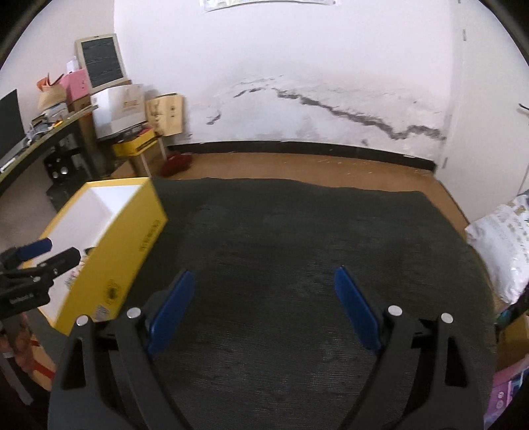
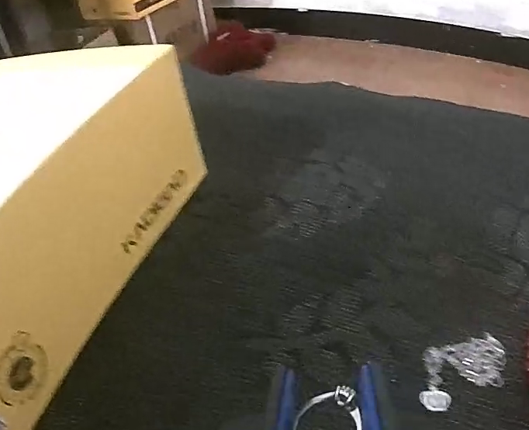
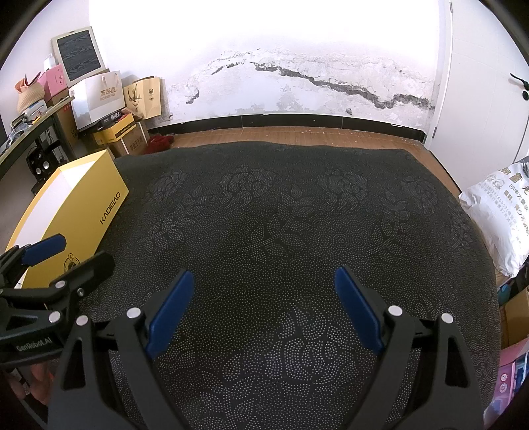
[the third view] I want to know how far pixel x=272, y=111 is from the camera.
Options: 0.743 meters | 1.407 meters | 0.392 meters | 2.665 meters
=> 1.407 meters
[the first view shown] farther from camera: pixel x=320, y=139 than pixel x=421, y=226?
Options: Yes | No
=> Yes
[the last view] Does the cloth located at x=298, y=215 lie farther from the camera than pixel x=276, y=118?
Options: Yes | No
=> No
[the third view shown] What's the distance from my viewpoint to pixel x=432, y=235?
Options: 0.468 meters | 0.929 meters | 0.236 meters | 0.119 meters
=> 0.236 meters
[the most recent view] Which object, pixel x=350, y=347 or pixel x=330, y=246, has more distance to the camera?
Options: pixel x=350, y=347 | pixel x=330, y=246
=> pixel x=330, y=246
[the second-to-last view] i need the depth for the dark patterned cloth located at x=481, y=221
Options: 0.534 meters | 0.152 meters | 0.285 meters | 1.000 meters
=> 0.285 meters
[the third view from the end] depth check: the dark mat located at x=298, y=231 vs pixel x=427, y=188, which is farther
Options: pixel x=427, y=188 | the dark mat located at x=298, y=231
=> pixel x=427, y=188
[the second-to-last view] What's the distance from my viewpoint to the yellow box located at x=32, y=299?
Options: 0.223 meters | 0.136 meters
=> 0.223 meters
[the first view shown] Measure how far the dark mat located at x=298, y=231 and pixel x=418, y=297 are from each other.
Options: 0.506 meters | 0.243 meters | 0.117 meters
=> 0.243 meters
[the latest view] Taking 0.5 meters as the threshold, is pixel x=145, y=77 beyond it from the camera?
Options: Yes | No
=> Yes
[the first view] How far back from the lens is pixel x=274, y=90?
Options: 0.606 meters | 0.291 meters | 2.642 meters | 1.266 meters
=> 1.266 meters
